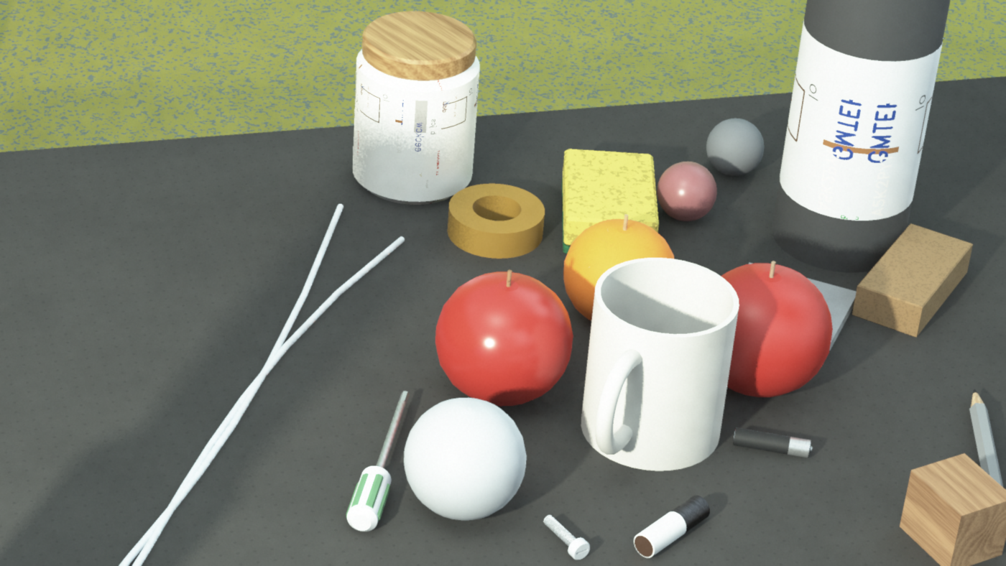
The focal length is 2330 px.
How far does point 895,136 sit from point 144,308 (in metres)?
0.481

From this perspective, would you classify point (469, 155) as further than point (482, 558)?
Yes

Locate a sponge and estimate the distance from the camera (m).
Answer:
(606, 190), 1.535 m

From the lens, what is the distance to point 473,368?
1.334 meters

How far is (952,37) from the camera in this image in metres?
3.258

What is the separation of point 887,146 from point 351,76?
5.375ft

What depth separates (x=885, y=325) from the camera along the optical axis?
1470 millimetres

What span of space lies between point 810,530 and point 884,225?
0.944 ft

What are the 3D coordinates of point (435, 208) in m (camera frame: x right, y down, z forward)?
(-0.045, -0.050, 1.555)

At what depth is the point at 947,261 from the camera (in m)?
1.498

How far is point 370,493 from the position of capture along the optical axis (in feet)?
4.153

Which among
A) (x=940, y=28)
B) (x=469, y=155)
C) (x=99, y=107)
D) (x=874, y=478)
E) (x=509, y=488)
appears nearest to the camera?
(x=509, y=488)

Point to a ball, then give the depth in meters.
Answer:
(687,191), 1.537 meters

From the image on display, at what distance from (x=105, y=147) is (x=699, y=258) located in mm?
413

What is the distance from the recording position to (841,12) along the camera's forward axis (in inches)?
56.38

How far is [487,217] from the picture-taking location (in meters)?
1.546

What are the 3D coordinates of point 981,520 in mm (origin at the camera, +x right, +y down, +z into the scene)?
(258, 128, 1260)

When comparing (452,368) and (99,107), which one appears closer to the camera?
(452,368)

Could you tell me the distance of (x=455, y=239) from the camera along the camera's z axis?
151.7 cm
